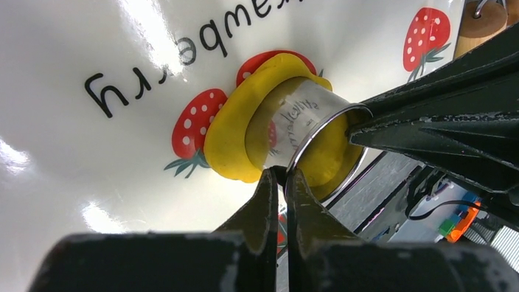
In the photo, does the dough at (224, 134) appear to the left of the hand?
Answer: yep
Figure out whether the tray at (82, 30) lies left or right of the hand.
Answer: left
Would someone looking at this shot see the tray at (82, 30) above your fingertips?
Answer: yep
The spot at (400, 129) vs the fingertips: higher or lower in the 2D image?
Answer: higher
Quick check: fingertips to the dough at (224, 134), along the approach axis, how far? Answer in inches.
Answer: 0.5
